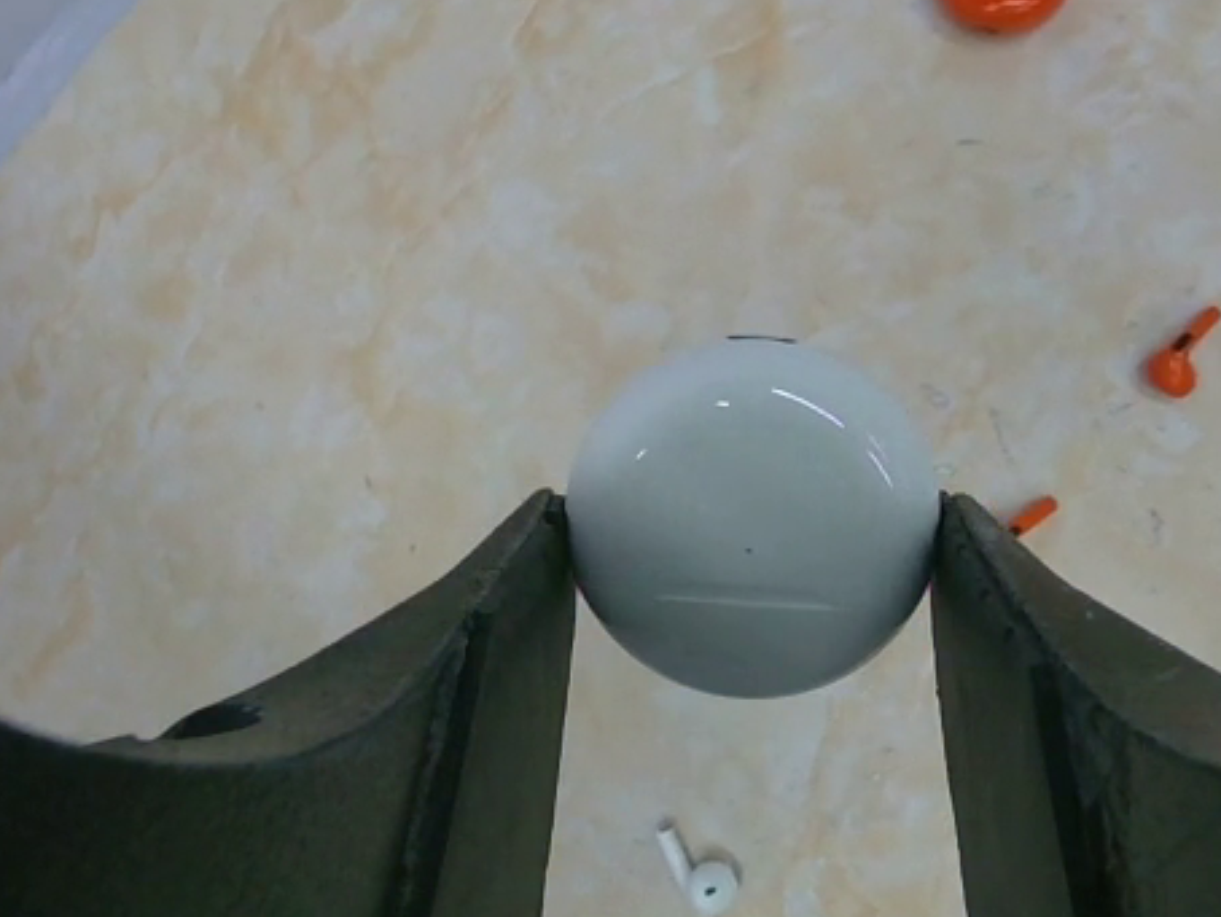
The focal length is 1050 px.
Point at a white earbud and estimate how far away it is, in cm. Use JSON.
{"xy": [714, 883], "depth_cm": 34.3}
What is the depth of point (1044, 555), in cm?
34.0
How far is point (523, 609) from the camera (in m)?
0.111
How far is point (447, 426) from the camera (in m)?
0.397
